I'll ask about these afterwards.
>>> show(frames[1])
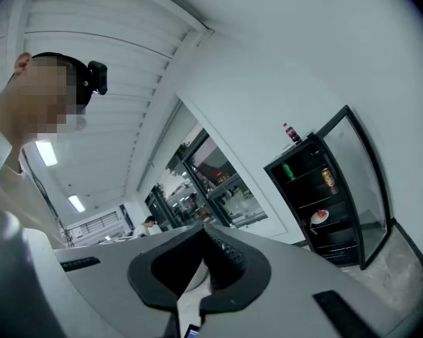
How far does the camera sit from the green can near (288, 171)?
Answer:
roughly 0.76 m
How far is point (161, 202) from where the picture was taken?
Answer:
roughly 2.85 m
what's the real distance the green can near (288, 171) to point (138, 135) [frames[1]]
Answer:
roughly 2.59 m
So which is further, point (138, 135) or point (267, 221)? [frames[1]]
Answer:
point (138, 135)
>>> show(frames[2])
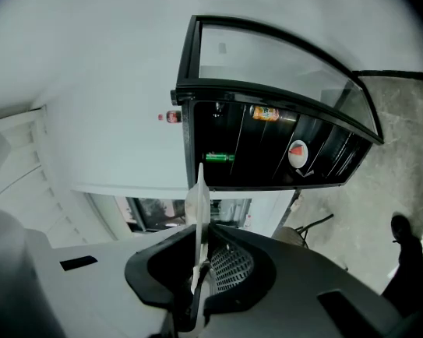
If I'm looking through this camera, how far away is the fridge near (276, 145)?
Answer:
roughly 0.62 m
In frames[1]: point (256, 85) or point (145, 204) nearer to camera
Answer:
point (256, 85)
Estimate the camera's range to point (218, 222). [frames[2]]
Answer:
roughly 1.61 m
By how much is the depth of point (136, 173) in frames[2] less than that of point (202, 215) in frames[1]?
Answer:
1.32 m
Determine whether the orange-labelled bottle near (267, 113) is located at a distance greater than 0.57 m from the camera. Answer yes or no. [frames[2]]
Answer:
no
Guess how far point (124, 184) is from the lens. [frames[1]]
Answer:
roughly 3.15 m
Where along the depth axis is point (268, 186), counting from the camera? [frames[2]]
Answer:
roughly 0.49 m
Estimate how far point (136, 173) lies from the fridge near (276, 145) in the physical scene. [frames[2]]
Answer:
roughly 0.99 m
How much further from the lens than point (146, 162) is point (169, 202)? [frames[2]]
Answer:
roughly 0.54 m
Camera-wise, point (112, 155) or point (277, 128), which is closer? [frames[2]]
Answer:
point (277, 128)
